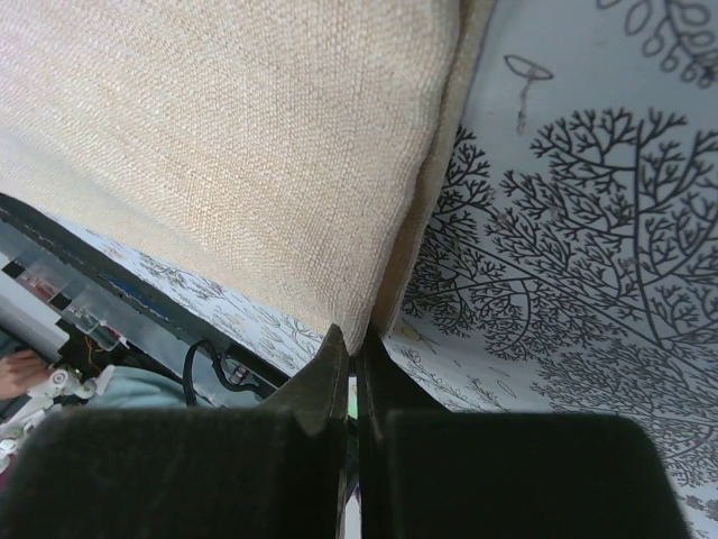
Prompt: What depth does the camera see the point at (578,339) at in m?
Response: approximately 0.096m

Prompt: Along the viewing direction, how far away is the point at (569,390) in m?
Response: approximately 0.115m

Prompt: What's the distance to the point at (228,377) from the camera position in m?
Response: approximately 0.349m

